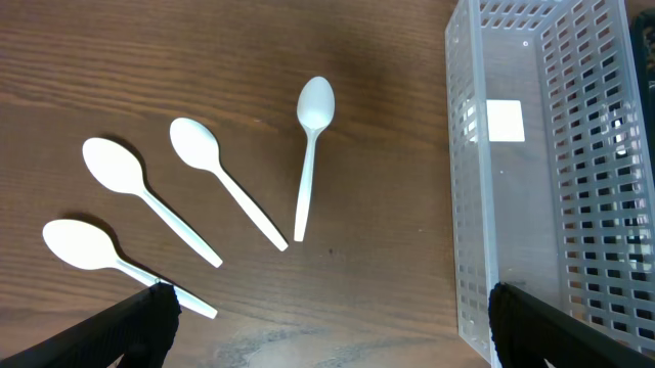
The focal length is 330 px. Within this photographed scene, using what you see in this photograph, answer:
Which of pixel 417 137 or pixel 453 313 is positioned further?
pixel 417 137

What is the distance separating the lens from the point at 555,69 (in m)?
0.332

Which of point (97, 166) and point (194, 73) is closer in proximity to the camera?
point (97, 166)

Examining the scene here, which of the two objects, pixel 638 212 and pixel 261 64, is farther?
pixel 261 64

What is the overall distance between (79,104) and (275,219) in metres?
0.228

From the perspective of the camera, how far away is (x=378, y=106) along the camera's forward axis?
1.123 feet

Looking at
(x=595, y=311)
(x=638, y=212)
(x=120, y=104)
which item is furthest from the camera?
(x=120, y=104)

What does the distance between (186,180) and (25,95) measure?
0.609 feet

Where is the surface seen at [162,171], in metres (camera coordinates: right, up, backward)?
(-0.162, 0.013, -0.320)

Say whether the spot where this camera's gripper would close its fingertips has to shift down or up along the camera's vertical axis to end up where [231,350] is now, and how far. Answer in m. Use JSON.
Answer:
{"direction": "down", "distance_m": 0.114}

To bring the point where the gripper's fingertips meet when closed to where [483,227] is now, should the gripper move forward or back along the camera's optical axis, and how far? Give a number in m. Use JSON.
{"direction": "forward", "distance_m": 0.152}

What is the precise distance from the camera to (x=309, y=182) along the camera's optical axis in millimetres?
324

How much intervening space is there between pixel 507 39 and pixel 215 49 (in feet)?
1.029

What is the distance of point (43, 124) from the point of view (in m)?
0.323

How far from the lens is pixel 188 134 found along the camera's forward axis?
32.5 cm

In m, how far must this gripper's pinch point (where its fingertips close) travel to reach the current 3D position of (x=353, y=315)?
0.229

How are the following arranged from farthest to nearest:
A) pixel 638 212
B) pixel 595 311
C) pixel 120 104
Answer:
pixel 120 104 > pixel 595 311 > pixel 638 212

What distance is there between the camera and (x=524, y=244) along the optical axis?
1.060 ft

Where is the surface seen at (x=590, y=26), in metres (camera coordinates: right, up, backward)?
(0.232, 0.142, -0.293)

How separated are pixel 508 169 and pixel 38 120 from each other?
470 millimetres

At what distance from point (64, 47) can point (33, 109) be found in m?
0.072

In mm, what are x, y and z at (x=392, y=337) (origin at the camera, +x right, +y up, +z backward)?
(57, -141, -304)

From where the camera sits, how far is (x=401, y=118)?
1.120 ft

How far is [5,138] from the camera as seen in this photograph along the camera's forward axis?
31.8cm

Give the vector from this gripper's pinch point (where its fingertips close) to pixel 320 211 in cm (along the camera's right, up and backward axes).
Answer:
(-0.8, 0.8, -22.5)

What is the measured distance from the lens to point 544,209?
13.00 inches

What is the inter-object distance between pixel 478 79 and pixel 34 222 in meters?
0.411
